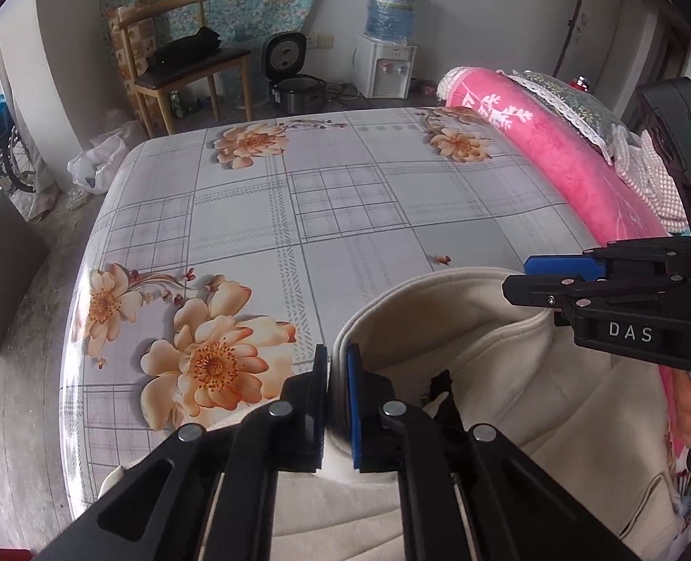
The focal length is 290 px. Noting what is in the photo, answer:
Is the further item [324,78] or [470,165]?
[324,78]

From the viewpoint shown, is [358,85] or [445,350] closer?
[445,350]

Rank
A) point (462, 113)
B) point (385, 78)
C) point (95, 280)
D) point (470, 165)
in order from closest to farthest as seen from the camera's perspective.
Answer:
point (95, 280) < point (470, 165) < point (462, 113) < point (385, 78)

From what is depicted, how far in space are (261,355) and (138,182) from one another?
0.886ft

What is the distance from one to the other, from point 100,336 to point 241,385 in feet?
0.45

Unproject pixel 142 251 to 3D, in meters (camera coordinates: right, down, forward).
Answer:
(-0.188, -0.027, 0.222)

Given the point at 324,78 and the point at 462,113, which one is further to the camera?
the point at 324,78

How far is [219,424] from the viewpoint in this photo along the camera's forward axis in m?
0.16

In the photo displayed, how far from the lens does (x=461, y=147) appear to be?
0.35 metres

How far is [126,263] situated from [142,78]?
3.586 ft

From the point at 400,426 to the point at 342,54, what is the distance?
74.17 inches

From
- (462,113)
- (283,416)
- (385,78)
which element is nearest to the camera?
(283,416)

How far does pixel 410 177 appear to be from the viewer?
0.30 meters

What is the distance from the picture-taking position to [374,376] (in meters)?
0.10

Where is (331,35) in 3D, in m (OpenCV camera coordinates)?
(-0.071, -1.406, 1.230)

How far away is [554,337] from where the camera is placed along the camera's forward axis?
20.1 cm

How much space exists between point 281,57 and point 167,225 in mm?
1351

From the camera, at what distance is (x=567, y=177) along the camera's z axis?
329 mm

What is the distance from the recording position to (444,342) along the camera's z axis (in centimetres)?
16.8

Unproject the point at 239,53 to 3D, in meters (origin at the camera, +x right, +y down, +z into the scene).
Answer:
(-0.390, -0.856, 0.790)

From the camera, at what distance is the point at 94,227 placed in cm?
24.2

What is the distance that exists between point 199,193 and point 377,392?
0.899 ft

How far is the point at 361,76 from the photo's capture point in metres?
1.40
